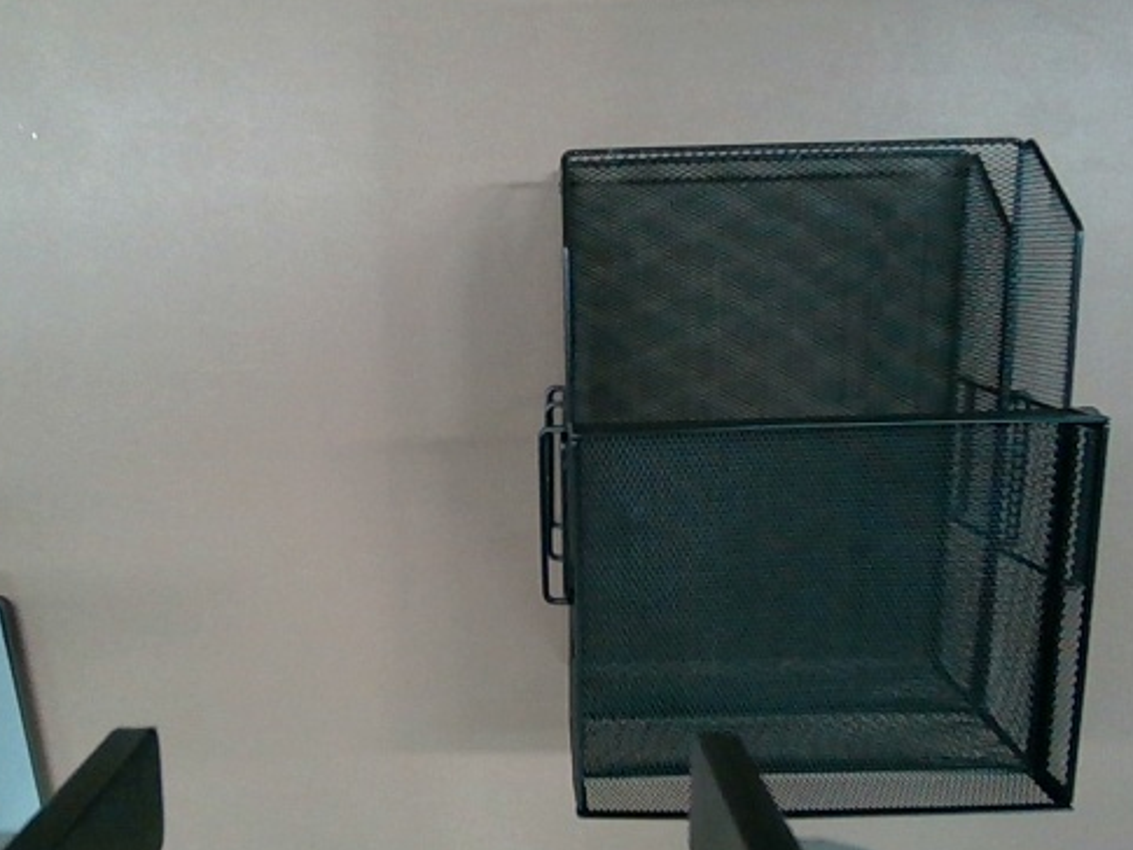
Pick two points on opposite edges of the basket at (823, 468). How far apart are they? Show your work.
Real size: about 36.8 cm
Opposite edges: (818, 145), (830, 813)
Size in pixels = sqrt((830 - 818)^2 + (813 - 145)^2) = 668 px
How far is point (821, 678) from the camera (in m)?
0.589
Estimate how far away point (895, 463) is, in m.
0.564
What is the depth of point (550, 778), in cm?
61.7
